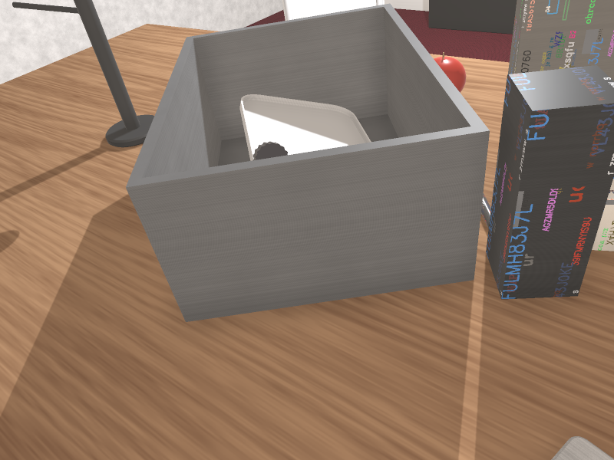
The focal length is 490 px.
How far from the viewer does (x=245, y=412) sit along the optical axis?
418 mm

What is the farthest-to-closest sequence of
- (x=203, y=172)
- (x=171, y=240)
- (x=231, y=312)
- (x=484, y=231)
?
(x=484, y=231) → (x=231, y=312) → (x=171, y=240) → (x=203, y=172)

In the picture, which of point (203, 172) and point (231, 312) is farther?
point (231, 312)

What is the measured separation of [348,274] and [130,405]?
234mm

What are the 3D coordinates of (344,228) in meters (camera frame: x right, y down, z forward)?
(0.034, -0.002, 0.446)

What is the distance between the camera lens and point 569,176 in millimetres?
383

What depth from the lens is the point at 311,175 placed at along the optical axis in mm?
409

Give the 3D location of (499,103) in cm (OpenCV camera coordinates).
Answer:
(30.8, -20.4, 78.5)

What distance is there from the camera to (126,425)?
42.4 centimetres

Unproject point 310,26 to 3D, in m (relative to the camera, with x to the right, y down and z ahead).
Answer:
(0.005, -0.295, 0.708)

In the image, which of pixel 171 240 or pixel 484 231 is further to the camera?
pixel 484 231

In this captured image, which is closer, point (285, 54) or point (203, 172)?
point (203, 172)

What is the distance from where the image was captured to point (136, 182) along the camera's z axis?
1.338 feet

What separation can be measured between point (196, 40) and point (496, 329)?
1.838ft

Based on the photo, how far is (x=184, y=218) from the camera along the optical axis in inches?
16.81

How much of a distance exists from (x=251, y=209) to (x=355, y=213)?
92mm

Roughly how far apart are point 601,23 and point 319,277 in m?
0.360

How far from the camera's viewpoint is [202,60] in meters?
0.727

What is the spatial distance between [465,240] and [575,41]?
225 millimetres

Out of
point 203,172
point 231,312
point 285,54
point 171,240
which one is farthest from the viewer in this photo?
point 285,54

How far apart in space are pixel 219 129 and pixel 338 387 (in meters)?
0.510

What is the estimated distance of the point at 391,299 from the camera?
19.46 inches

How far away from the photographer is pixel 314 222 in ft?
1.442
